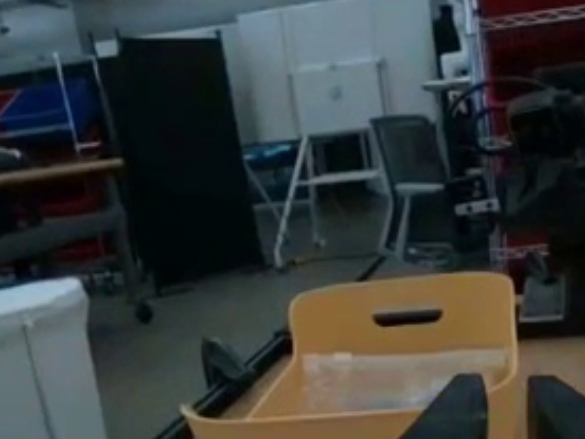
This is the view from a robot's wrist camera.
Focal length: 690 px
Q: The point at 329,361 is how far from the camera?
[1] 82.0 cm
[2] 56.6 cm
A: [2] 56.6 cm
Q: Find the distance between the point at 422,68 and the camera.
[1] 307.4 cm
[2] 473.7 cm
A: [2] 473.7 cm
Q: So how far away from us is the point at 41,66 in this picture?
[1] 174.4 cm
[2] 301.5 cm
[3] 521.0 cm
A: [3] 521.0 cm
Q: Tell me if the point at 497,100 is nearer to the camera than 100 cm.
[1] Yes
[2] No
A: [2] No
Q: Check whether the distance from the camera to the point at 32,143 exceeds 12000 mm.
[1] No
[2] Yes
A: [1] No
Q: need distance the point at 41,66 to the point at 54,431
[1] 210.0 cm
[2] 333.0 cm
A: [2] 333.0 cm
